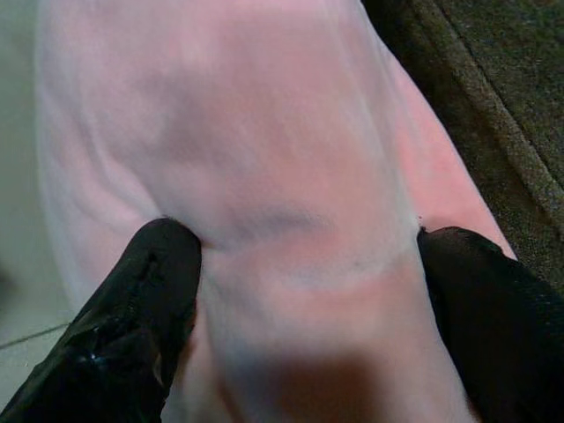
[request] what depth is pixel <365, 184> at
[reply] Roughly 7.7 centimetres from the viewpoint.
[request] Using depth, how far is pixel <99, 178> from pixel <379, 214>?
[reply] approx 7.8 centimetres
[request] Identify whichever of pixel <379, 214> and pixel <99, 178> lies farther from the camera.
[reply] Pixel <99, 178> is deeper.
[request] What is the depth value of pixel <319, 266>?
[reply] Its depth is about 7.5 centimetres.
